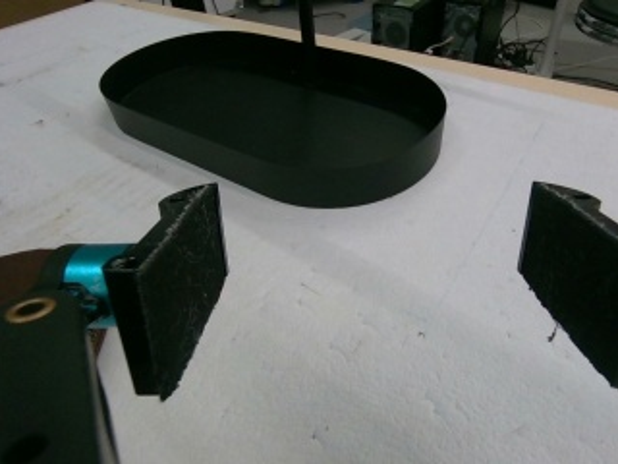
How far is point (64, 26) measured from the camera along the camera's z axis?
57.9 cm

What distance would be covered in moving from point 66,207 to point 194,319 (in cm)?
23.2

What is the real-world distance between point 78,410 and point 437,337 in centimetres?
15.9

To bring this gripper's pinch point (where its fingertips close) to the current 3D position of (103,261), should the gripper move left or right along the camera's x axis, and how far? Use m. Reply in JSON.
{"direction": "left", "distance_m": 0.057}

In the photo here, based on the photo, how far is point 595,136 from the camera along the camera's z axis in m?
0.280

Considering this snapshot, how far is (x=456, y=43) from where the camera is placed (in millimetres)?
1530

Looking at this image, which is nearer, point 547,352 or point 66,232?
point 547,352

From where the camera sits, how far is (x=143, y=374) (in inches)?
3.11

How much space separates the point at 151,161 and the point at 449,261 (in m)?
0.221

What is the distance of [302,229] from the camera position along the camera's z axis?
244mm

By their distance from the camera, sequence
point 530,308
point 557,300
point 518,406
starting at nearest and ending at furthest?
point 557,300 → point 518,406 → point 530,308

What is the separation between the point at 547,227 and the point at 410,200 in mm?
155

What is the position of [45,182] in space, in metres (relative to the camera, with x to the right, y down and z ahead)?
(-0.184, -0.035, 0.307)

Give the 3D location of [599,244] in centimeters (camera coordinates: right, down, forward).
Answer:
(5.9, 0.3, 8.0)

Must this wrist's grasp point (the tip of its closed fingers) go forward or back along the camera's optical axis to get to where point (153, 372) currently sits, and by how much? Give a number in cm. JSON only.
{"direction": "back", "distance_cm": 3.3}

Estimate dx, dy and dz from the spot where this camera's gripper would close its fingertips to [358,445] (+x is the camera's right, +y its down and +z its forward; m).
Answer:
(0.001, 0.073, 0.044)

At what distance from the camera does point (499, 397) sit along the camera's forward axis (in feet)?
0.527

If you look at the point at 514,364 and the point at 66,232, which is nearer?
the point at 514,364

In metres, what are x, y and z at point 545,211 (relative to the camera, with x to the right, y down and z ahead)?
(0.059, -0.005, 0.100)

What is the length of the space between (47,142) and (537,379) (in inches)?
14.89

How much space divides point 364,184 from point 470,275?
0.079m

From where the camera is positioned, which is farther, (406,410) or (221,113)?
(221,113)

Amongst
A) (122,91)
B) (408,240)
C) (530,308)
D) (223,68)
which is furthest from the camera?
(223,68)

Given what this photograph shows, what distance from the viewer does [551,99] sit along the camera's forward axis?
321 mm

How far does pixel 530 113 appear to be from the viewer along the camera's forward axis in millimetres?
310

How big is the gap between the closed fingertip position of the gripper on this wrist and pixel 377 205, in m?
0.144

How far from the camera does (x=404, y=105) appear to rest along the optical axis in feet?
1.076
